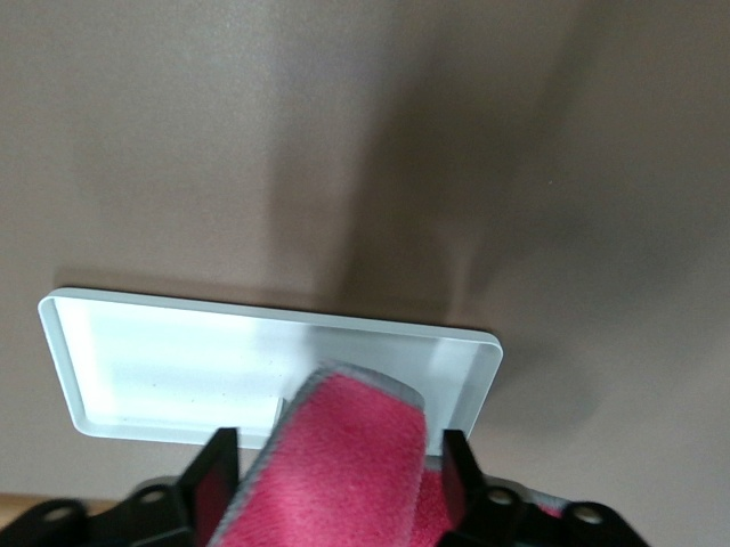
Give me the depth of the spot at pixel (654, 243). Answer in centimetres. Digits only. 21.1
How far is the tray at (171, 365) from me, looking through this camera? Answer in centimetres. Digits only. 24.5
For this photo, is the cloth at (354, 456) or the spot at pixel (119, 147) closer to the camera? cloth at (354, 456)
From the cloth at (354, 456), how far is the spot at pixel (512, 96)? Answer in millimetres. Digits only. 149
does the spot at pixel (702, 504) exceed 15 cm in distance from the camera yes
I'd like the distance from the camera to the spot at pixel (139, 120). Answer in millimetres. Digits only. 177
